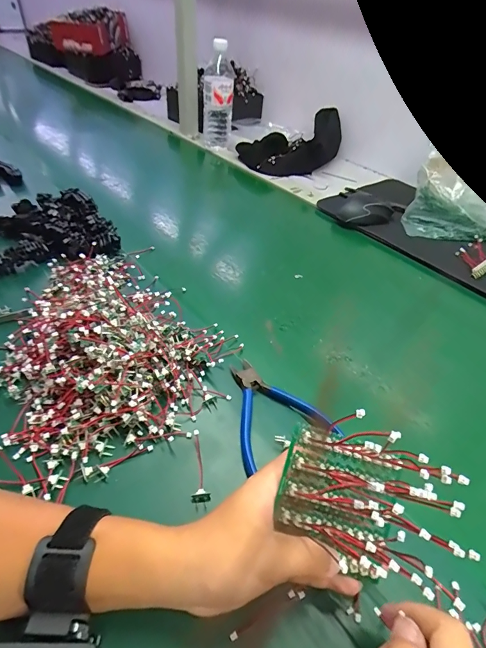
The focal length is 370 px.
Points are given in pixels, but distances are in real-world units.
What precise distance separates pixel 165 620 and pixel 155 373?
192 millimetres

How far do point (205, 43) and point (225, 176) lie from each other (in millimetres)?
365

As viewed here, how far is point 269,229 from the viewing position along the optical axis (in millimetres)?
1078

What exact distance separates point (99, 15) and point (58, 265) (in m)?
1.674

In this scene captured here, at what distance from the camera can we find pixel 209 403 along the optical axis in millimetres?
371

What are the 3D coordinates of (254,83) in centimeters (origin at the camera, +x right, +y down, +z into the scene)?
(3.9, -78.0, 119.0)

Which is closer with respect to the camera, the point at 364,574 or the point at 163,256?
the point at 364,574

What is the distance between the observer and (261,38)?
1163mm

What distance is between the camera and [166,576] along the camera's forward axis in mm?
218

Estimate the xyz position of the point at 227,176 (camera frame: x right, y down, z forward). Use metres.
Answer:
(-0.043, -0.415, 1.035)

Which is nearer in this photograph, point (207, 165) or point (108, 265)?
point (108, 265)

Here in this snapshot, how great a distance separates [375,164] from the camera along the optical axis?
126.2 cm

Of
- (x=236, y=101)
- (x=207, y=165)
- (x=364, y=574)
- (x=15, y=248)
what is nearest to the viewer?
(x=364, y=574)

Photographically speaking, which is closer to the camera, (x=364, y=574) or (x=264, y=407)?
(x=364, y=574)

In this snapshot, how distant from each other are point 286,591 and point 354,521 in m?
0.073

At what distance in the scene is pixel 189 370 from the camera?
393mm

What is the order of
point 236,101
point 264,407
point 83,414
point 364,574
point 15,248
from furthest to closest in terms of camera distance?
1. point 236,101
2. point 15,248
3. point 264,407
4. point 83,414
5. point 364,574

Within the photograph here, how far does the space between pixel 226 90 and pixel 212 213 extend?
32.9 cm

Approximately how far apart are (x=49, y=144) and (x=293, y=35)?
2.837 feet

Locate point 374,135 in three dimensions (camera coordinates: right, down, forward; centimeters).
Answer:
(44.8, -64.6, 125.4)

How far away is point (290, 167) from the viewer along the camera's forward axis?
0.896 meters

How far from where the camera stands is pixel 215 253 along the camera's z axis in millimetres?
1188

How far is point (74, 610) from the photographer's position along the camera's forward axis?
0.707 feet
